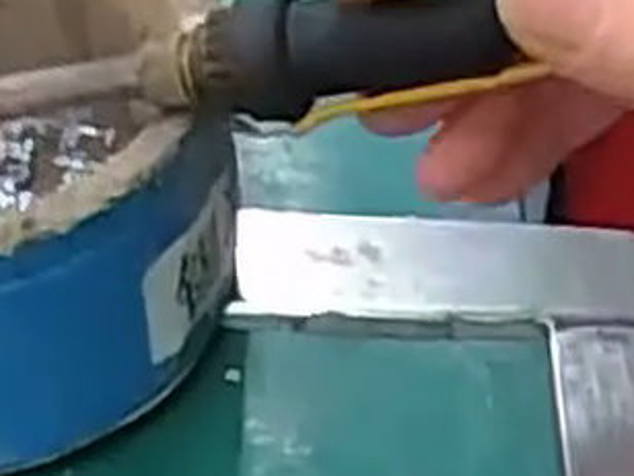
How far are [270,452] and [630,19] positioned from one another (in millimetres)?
120

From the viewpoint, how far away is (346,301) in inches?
13.06

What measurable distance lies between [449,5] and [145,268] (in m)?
0.08

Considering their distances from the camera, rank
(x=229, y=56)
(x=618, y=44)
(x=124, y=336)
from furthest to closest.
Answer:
1. (x=124, y=336)
2. (x=229, y=56)
3. (x=618, y=44)

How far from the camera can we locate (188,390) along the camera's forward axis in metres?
0.32

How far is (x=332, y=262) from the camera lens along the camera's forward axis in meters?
0.34

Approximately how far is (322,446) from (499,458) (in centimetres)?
3.5

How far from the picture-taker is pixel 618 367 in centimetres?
32.1

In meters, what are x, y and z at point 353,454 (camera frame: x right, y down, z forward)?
(0.007, 0.043, 0.307)

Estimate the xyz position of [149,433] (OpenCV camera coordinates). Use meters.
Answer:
(-0.034, 0.040, 0.309)

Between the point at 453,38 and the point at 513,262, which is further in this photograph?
the point at 513,262

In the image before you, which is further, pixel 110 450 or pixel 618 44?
pixel 110 450

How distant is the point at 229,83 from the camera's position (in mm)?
263

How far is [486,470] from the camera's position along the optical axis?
30.3 centimetres

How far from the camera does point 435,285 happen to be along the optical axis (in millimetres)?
333

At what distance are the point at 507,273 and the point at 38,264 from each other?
0.12 meters

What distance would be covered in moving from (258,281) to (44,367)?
6.9 cm

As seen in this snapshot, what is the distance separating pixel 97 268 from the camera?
272mm

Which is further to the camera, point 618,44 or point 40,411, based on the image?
point 40,411

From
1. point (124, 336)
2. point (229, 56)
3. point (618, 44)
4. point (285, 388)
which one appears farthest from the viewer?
point (285, 388)

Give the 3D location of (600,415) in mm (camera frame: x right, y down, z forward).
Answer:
(58, 36, 314)

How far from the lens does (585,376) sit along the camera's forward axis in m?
0.32

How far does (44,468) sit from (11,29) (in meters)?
0.11
